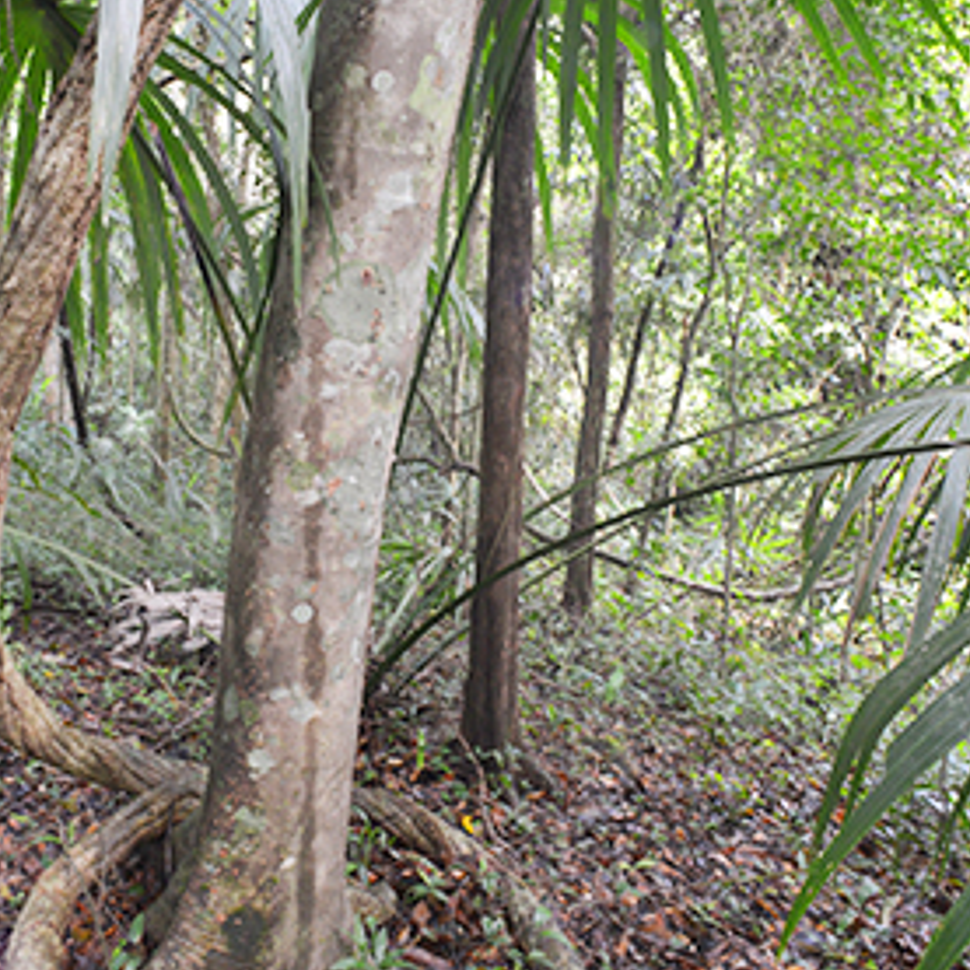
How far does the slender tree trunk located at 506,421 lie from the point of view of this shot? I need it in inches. ~104.2 inches
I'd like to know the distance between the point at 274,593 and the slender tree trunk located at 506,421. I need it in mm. ~1070 millimeters
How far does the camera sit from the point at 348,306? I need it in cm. ~167.5 centimeters
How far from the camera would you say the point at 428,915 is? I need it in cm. ~220.9 centimeters
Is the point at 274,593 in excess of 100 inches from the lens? No
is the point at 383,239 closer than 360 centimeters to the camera Yes
